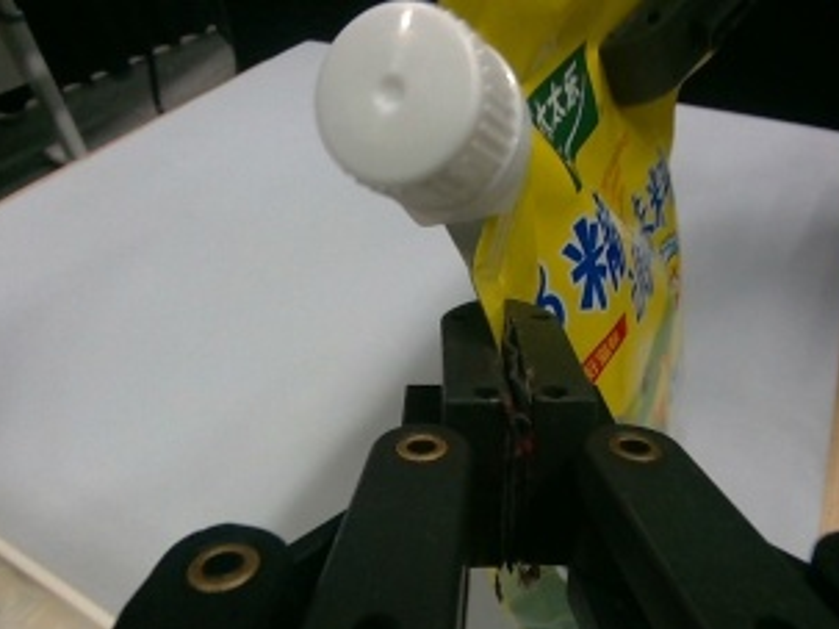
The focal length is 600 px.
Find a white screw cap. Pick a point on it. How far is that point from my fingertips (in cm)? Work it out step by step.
Where the fingertips would meet: pixel (492, 367), depth: about 11.2 cm
White screw cap: pixel (425, 106), depth: about 7.8 cm
Ahead = object depth - fingertip depth = 7.8 - 11.2 = -3.4 cm
Right of the fingertips: about -1.2 cm
Down from the fingertips: about -3.6 cm
Straight-line distance = sqrt(ahead^2 + right^2 + down^2) = sqrt((-3.4)^2 + (-1.2)^2 + (-3.6)^2) = 5.1 cm
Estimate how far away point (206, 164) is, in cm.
42.9
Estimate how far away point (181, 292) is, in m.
0.329
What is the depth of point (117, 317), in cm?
31.6
